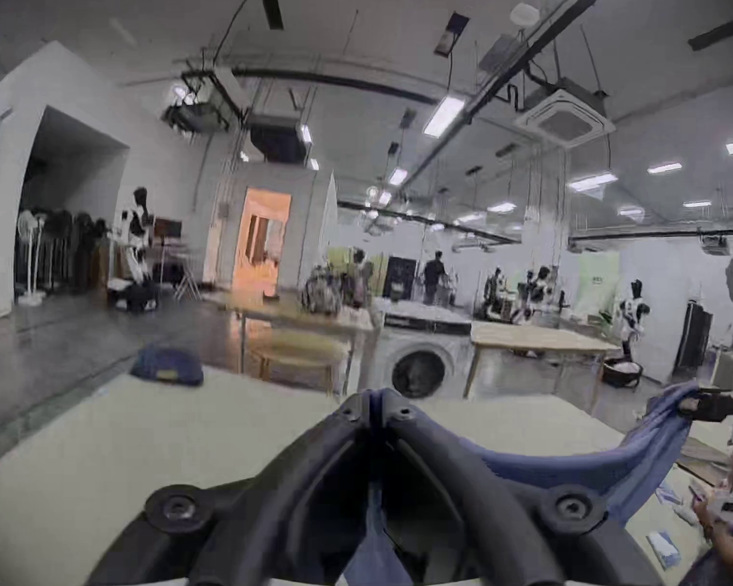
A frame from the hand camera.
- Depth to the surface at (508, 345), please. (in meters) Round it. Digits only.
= 1.7
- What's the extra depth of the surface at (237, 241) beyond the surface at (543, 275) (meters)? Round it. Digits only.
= 1.9
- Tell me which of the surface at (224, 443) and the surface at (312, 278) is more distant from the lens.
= surface at (312, 278)
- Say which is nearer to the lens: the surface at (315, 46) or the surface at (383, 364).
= surface at (383, 364)
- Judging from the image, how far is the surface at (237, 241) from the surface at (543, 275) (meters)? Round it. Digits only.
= 6.4
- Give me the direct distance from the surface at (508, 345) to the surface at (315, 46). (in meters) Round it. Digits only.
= 6.1
